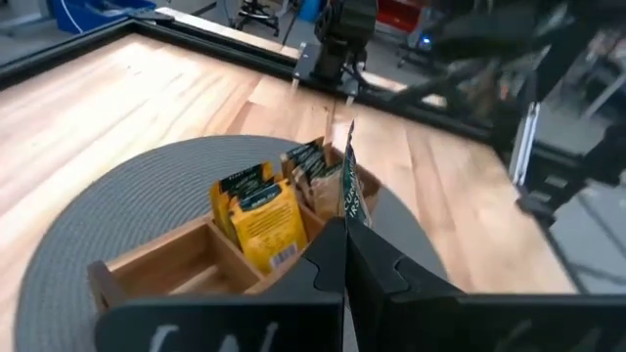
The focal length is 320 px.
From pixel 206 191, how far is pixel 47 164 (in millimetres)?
151

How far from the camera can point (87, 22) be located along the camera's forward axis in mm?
2136

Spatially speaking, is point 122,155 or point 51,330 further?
point 122,155

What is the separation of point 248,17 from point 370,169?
3.189m

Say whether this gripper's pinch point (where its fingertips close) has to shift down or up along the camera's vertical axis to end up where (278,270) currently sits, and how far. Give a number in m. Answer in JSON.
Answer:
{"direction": "down", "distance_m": 0.048}

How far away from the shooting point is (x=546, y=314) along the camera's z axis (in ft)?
0.112

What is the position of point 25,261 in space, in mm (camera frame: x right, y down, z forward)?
(-217, 62, 235)

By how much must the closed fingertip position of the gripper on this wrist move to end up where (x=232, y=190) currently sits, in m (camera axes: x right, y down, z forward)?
(-0.074, -0.010, 0.133)

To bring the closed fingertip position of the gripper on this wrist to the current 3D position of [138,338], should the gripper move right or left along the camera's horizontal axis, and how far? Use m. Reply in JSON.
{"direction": "left", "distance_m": 0.030}

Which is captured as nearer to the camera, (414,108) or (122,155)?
(122,155)

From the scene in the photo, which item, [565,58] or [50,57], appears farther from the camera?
[565,58]

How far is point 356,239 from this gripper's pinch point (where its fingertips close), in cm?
2.3

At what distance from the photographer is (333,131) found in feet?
1.656

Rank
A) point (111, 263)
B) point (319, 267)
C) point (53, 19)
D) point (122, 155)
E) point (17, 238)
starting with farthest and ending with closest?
point (53, 19) > point (122, 155) > point (17, 238) > point (111, 263) > point (319, 267)

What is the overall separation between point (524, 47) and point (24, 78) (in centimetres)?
52.5

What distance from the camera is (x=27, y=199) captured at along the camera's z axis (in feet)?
0.892

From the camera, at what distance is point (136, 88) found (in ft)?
1.452

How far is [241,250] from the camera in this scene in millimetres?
244

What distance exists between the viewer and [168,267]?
237 mm

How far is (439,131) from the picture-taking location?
0.618m

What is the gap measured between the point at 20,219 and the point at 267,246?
20.5cm

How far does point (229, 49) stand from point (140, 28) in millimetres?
160

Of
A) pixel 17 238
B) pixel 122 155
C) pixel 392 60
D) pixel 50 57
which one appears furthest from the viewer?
pixel 392 60

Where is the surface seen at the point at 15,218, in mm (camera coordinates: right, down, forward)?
(-246, 33, 256)

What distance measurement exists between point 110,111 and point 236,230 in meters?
0.274

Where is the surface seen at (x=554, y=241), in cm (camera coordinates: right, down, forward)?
(34.1, 8.9, 44.7)

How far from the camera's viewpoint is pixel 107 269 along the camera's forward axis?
181 millimetres
